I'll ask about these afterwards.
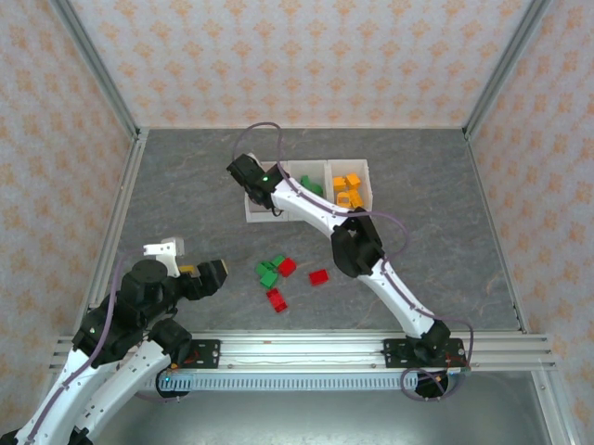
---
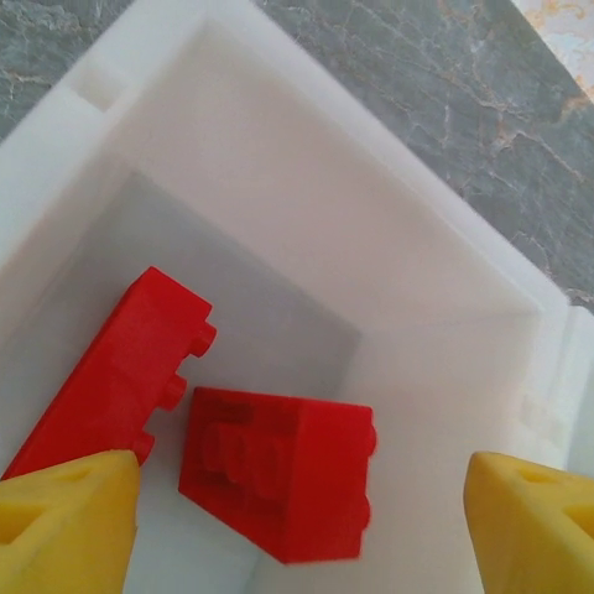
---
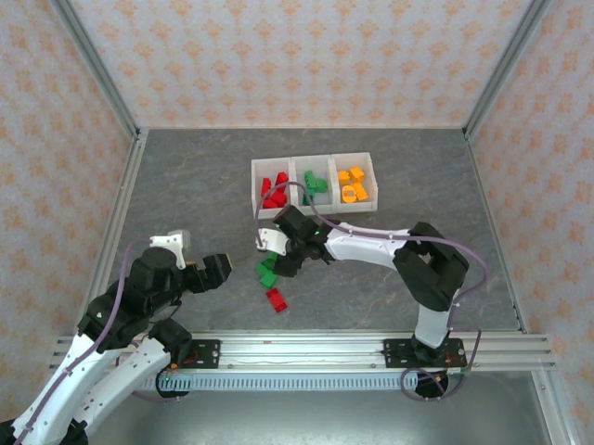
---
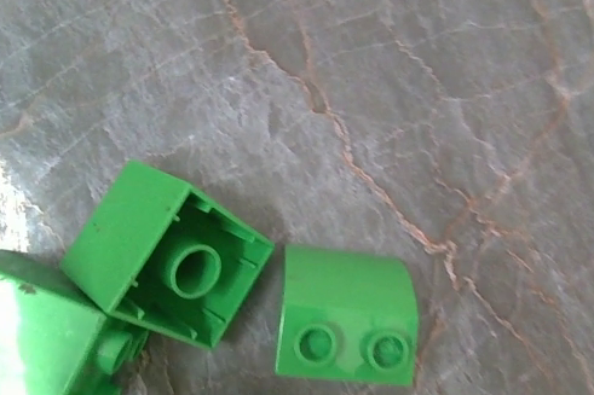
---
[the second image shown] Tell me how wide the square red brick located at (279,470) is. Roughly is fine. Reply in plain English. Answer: The square red brick located at (279,470) is approximately 3cm in width.
